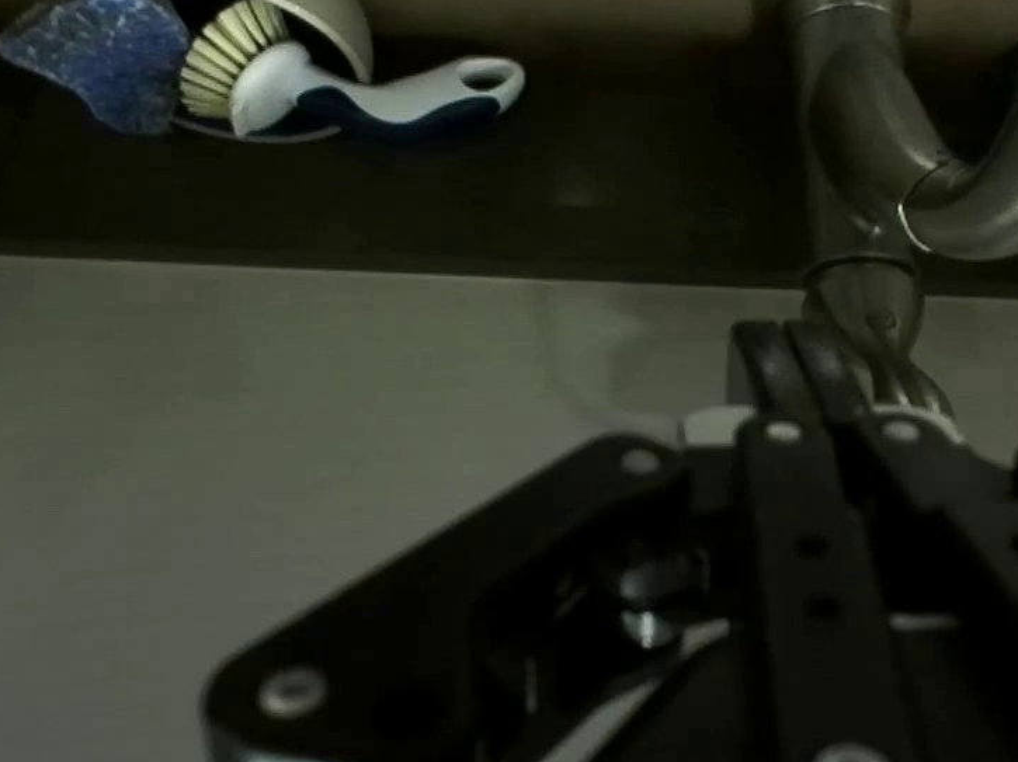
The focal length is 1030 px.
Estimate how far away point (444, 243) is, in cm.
53.7
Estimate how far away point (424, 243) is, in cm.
53.8
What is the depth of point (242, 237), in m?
0.547
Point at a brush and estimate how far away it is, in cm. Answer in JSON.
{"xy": [252, 77], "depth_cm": 47.8}
